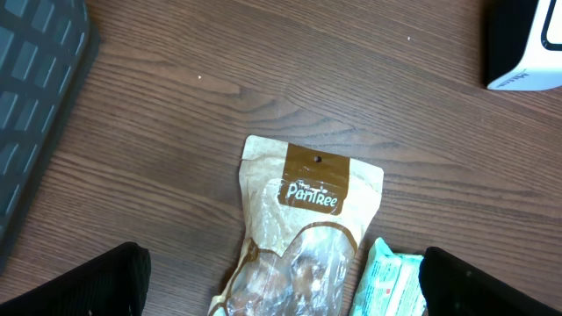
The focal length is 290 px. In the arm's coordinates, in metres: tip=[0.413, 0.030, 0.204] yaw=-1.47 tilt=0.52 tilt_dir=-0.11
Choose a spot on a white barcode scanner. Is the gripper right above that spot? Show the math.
White barcode scanner: pixel (523, 20)
Spot straight below the gripper: (258, 202)
Offset right in the picture ≈ 0.257 m
Offset up in the picture ≈ 0.180 m
Picture right, in the arm's axes = (cos(yaw), sin(yaw)) = (cos(-1.47), sin(-1.47)) = (0.101, -0.995)
Picture up, in the arm's axes = (-sin(yaw), cos(yaw)) = (0.995, 0.101)
Move = offset right * picture right + offset up * picture up = 0.257 * (0.101, -0.995) + 0.180 * (0.995, 0.101) = (0.205, -0.238) m
Goal = tip + move = (0.413, 0.030) + (0.205, -0.238) = (0.618, -0.208) m
Length of the move = sqrt(0.205^2 + (-0.238)^2) = 0.314 m
Lined up (within 0.02 m)? 0.314 >= 0.02, so no
